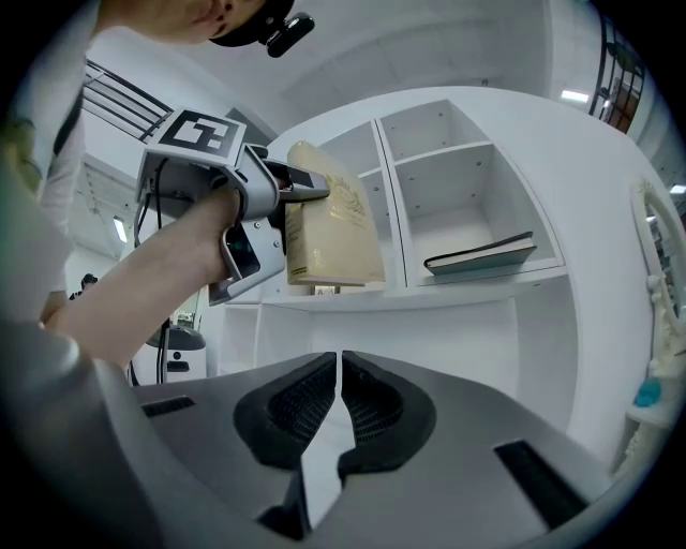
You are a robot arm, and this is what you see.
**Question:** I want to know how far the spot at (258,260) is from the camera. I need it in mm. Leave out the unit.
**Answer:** 117

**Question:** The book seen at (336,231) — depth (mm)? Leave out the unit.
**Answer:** 213

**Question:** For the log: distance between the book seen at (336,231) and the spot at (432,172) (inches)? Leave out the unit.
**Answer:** 13.7

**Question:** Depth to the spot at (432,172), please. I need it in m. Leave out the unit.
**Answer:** 0.353

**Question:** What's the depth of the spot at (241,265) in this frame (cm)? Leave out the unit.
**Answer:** 11.5

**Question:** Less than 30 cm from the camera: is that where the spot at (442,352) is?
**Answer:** No.

